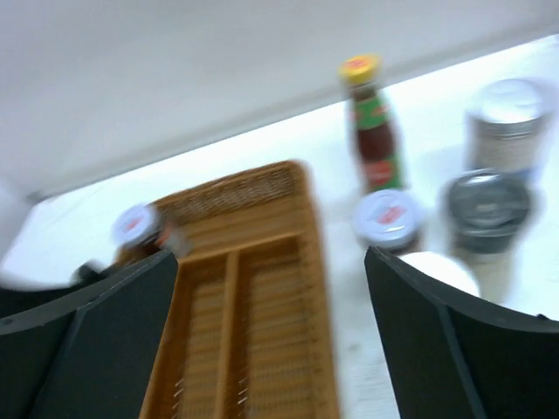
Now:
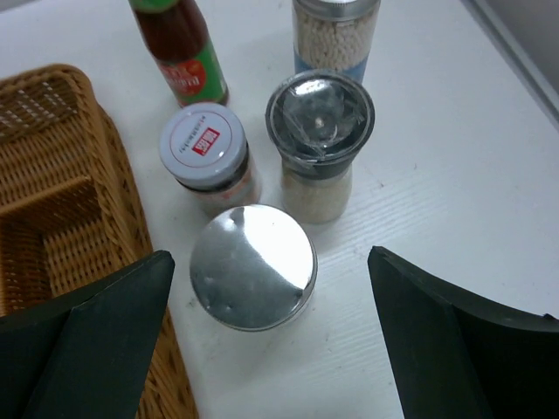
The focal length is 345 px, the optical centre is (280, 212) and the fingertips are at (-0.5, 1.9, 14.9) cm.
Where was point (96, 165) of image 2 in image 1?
[302, 227]
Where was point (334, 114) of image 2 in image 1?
[498, 202]
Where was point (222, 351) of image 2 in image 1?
[374, 396]
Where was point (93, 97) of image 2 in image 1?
[307, 182]
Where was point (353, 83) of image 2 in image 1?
[516, 180]
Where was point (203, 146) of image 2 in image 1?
[386, 219]
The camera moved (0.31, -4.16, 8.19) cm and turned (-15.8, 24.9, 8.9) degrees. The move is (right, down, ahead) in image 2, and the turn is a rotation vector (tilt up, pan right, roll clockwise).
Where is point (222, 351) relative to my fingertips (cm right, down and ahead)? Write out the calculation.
In image 1: (374, 396)
Lens distortion: small
Without the rotation = (374, 396) rotated by (15.8, -24.9, -8.9) degrees = (237, 279)
Disparity in y = 279 - 351 = -72 px
Pixels from centre = 279 - 212 = 67 px
Depth = (focal length * move down - pixels from centre * move ahead) / disparity = (345 * (-4.16) - 67 * 8.19) / (-72) = (-1435.2 - 548.73) / (-72) = -1983.93 / (-72) = 27.6 cm
Right of the camera = (x - centre x) * depth / focal length = (222 - 280) * 27.6 / 345 = -4.6 cm
Down from the camera = (y - centre y) * depth / focal length = (351 - 212) * 27.6 / 345 = 11.1 cm
From the fingertips = (right, down, depth) - fingertips = (-4.6, 11.1, 27.6) - (-0.5, 1.9, 14.9) = (-4.1, 9.2, 12.7) cm
Between the fingers? no
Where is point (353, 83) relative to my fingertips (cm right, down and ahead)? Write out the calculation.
In image 1: (516, 180)
Lens distortion: small, but there's too little parallax to triangulate reliably
Estimated depth ≈ 20.0 cm
Right of the camera = (x - centre x) * depth / focal length = (353 - 280) * 20.0 / 345 = 4.2 cm
Down from the camera = (y - centre y) * depth / focal length = (83 - 212) * 20.0 / 345 = -7.5 cm
From the fingertips = (right, down, depth) - fingertips = (4.2, -7.5, 20.0) - (-0.5, 1.9, 14.9) = (4.7, -9.4, 5.1) cm
Between the fingers? no
